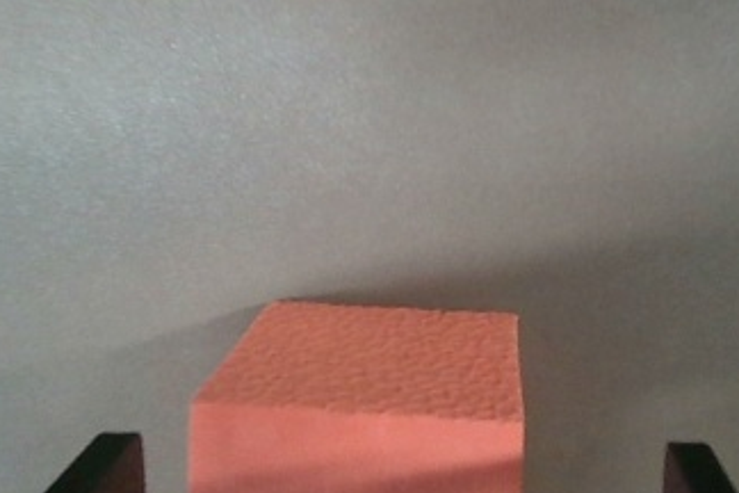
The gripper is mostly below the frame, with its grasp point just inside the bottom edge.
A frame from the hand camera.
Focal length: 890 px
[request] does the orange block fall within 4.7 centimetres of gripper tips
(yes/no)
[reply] yes
